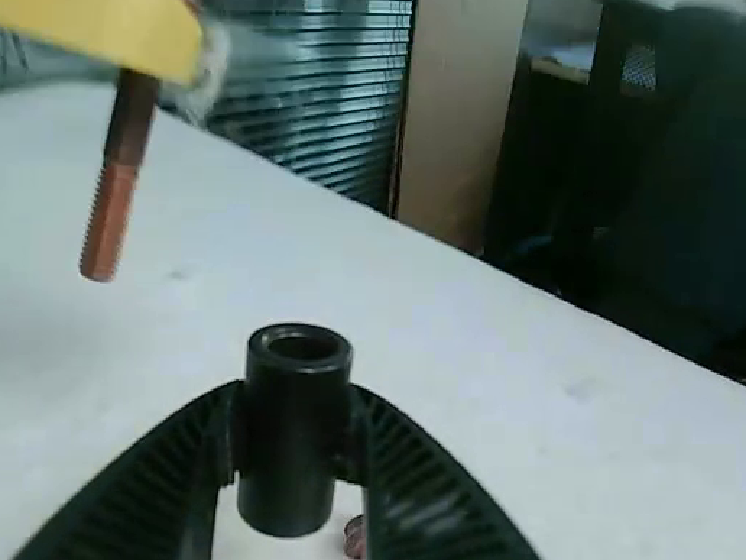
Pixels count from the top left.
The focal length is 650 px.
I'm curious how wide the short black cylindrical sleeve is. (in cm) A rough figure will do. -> Roughly 2 cm
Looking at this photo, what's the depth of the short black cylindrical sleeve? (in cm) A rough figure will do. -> Roughly 12 cm
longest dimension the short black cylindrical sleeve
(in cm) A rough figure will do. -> Roughly 4 cm
